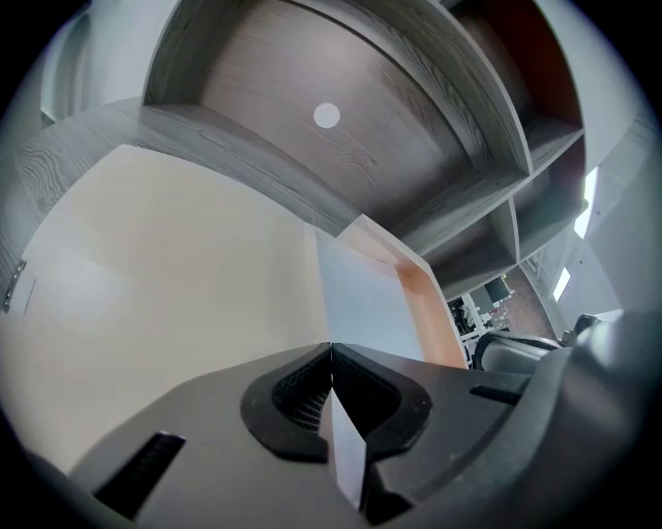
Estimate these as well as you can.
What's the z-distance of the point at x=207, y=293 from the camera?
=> Approximately 3.5 inches.
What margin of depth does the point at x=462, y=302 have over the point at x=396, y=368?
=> 58.4 inches behind.
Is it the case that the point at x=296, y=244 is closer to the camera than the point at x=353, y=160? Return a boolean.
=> True
